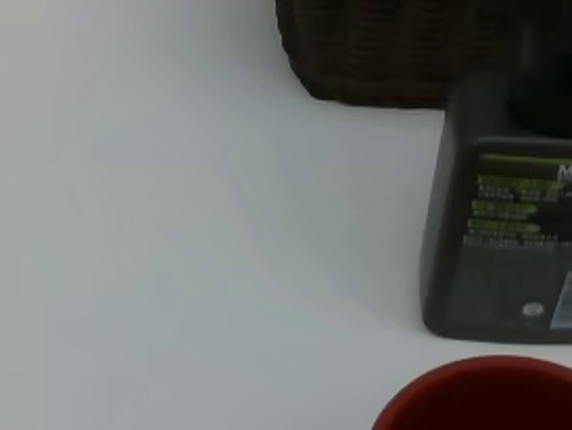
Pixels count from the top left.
### Next: the surface at (x=99, y=3) or the surface at (x=97, y=347), which is closer to the camera?
Out of the surface at (x=99, y=3) and the surface at (x=97, y=347), closest to the camera is the surface at (x=97, y=347).

### What's the range from the camera to the surface at (x=431, y=366) in cm?
The z-distance from the camera to the surface at (x=431, y=366) is 44.9 centimeters.

### Estimate the distance that separates the surface at (x=282, y=282) and the surface at (x=99, y=3). Report lengths in cm.
The distance separating the surface at (x=282, y=282) and the surface at (x=99, y=3) is roughly 18.2 centimeters.

### I want to know how far the surface at (x=502, y=32) is from the camera. Report lengths in cm.
Relative to the camera, the surface at (x=502, y=32) sits at a depth of 48.3 centimeters.

### Based on this photo, what's the distance between the surface at (x=458, y=26) and the surface at (x=502, y=32) in cm?
The distance from the surface at (x=458, y=26) to the surface at (x=502, y=32) is 1.6 centimeters.

